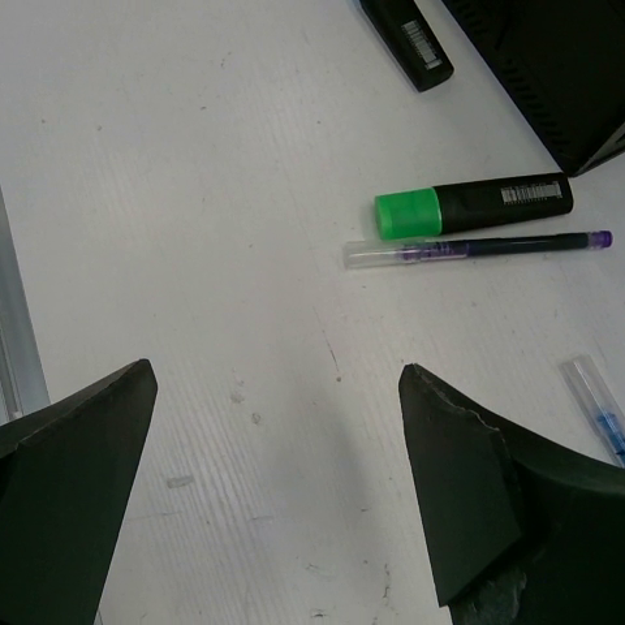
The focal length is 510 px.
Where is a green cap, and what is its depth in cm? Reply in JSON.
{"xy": [410, 214], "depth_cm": 27.2}
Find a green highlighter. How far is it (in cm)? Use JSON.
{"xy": [448, 208], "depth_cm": 27.1}
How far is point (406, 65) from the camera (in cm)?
30.0
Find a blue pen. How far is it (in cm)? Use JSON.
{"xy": [597, 400], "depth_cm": 25.9}
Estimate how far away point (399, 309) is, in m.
0.277
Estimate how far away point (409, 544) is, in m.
0.251
